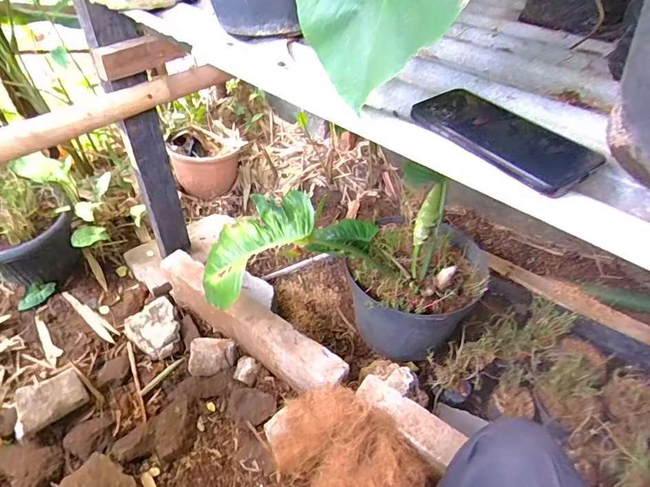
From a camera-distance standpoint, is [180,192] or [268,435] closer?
[268,435]

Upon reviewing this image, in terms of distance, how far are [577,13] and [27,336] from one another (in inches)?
54.02

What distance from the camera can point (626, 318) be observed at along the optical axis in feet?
3.62

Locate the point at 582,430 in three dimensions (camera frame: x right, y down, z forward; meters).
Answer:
(0.573, 0.417, 0.872)

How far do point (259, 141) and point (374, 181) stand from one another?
621 millimetres

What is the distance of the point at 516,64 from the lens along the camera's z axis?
0.50 meters

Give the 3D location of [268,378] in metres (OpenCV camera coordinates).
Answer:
(-0.143, 0.345, 0.998)

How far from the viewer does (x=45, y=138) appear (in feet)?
2.49

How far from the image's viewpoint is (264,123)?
1.94m

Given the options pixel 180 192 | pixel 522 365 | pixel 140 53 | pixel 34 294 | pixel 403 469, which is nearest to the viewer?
pixel 403 469

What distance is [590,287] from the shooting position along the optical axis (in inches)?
45.28

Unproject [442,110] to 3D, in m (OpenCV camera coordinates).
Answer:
(0.120, -0.136, 0.401)

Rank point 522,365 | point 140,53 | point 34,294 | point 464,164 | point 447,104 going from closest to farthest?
point 464,164
point 447,104
point 140,53
point 522,365
point 34,294

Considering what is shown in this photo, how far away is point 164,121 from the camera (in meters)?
1.62

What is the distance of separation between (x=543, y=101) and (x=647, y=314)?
3.227 feet

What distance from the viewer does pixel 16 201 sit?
103.4 cm

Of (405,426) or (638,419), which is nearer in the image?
(405,426)

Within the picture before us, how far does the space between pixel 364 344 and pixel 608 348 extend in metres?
0.63

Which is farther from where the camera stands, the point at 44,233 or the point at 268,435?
the point at 44,233

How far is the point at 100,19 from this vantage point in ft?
2.63

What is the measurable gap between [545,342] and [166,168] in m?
1.12

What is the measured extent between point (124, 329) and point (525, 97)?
1061 mm

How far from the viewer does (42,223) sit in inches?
41.64
